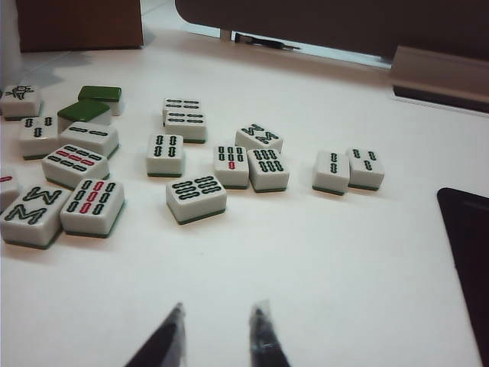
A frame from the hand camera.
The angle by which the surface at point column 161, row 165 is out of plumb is 5°.
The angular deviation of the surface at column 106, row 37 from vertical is 6°.
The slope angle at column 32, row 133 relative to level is 2°.
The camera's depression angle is 37°.
